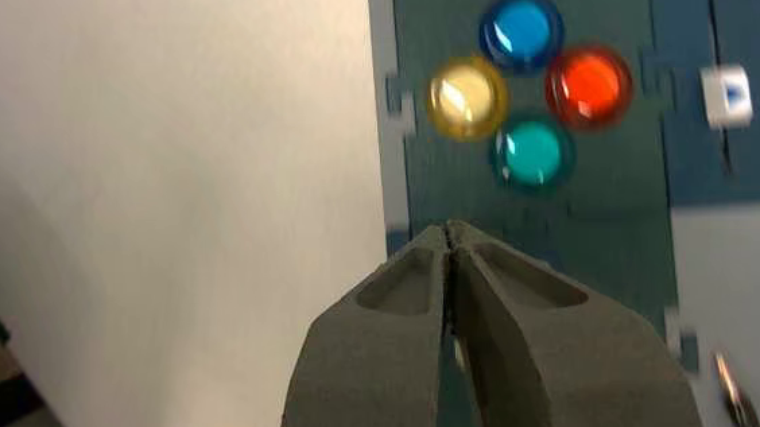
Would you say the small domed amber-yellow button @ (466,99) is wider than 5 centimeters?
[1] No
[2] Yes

[1]

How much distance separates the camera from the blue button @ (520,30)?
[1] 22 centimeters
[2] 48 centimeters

[1]

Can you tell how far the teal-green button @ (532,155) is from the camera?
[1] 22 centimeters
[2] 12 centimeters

[1]

